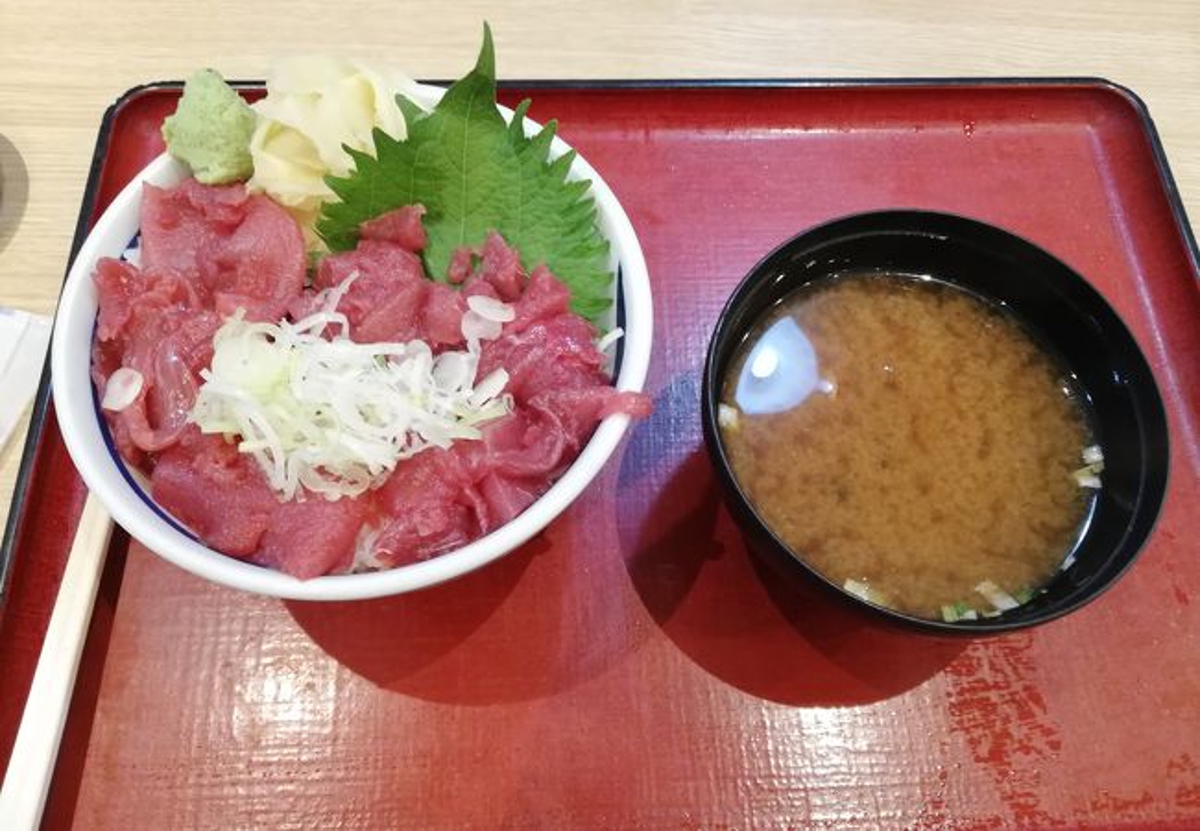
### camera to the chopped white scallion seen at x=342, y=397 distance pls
The camera sees the chopped white scallion seen at x=342, y=397 at a depth of 294 mm.

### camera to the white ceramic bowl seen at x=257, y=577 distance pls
The camera sees the white ceramic bowl seen at x=257, y=577 at a depth of 277 mm.

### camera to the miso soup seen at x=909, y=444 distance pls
The camera sees the miso soup seen at x=909, y=444 at a depth of 319 mm.

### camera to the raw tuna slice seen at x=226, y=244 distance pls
The camera sees the raw tuna slice seen at x=226, y=244 at a depth of 323 mm.

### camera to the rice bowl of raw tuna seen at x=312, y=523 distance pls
The camera sees the rice bowl of raw tuna seen at x=312, y=523 at a depth of 286 mm.

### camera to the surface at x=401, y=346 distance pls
The camera sees the surface at x=401, y=346 at a depth of 306 mm.

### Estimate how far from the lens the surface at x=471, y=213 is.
The surface at x=471, y=213 is at a depth of 332 mm.

